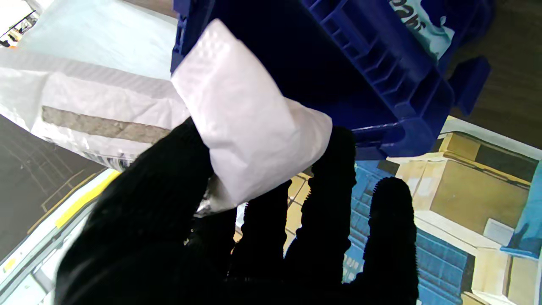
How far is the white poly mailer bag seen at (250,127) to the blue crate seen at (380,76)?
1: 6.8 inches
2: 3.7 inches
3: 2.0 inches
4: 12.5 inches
2
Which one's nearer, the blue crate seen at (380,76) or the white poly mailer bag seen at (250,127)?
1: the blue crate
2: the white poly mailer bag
2
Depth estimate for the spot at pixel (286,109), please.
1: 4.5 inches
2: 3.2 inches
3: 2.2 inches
2
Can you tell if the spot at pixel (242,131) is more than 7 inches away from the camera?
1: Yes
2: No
2
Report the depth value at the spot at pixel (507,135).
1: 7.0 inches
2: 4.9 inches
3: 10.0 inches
3
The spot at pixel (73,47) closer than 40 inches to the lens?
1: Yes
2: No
1
